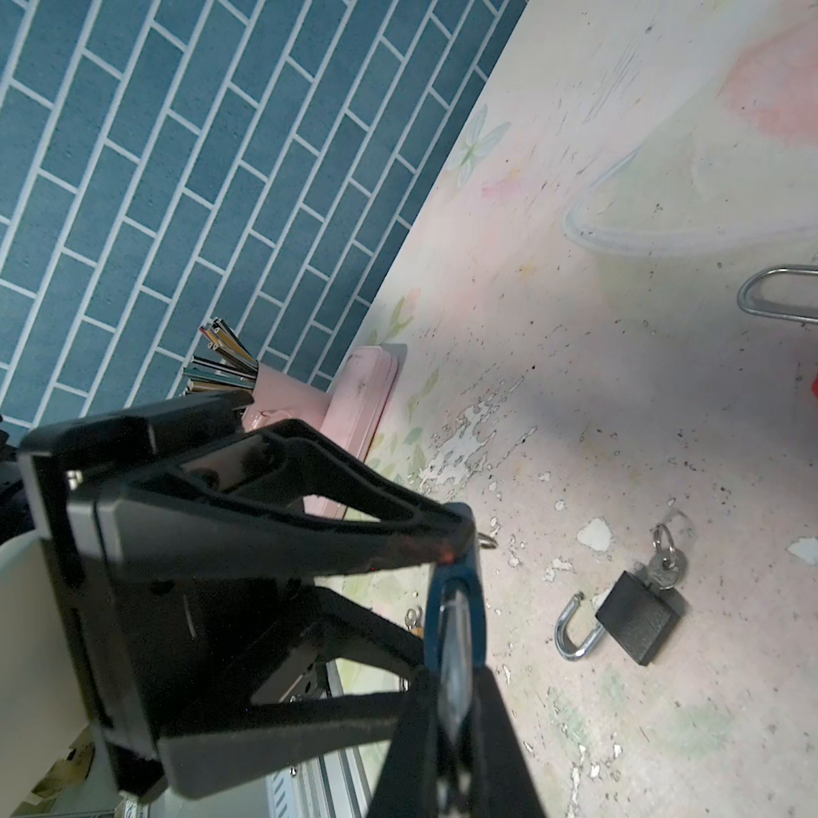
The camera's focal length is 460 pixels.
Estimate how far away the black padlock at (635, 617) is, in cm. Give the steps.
True size: about 3.0 cm
Opposite edges: (617, 641), (656, 592)
Apparent size = sqrt((656 - 617)^2 + (641 - 592)^2) = 63 px
Depth = focal length * true size / apparent size = 460 * 3.0 / 63 = 21.9 cm
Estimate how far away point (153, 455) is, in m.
0.122
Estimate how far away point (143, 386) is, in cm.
62.7
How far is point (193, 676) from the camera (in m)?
0.126
